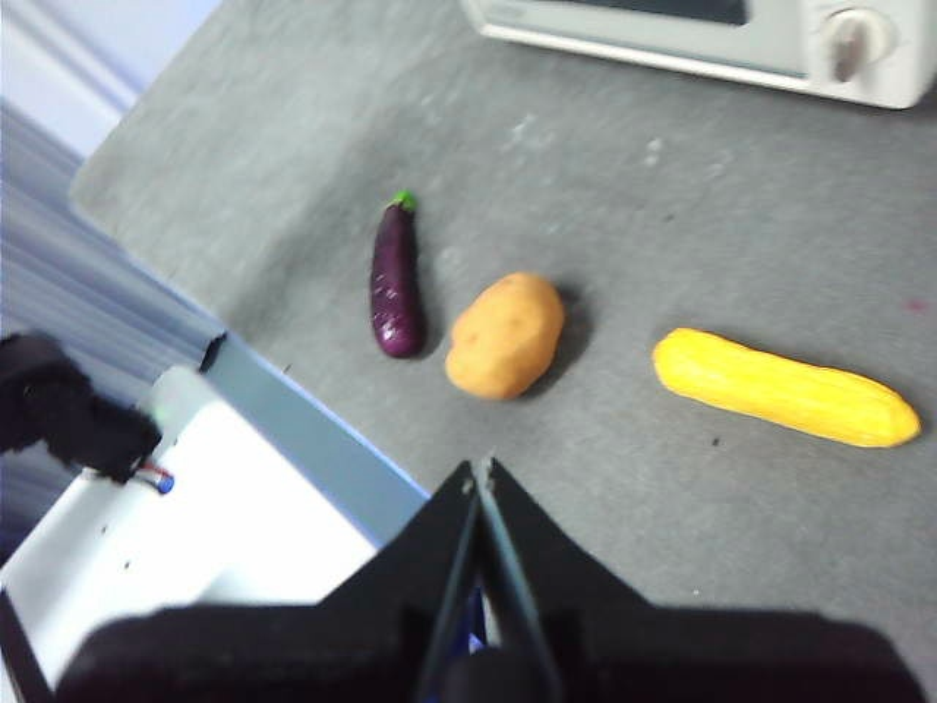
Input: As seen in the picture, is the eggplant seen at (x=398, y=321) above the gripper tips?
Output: Yes.
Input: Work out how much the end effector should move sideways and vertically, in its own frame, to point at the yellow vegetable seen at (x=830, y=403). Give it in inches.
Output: 6.9 in right and 2.9 in down.
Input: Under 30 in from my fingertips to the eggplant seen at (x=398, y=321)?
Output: Yes.
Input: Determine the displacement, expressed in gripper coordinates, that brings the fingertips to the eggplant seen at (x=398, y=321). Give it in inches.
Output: 2.3 in left, 3.2 in down and 13.4 in forward.
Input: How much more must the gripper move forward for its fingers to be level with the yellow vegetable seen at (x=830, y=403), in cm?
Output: About 18.4 cm.
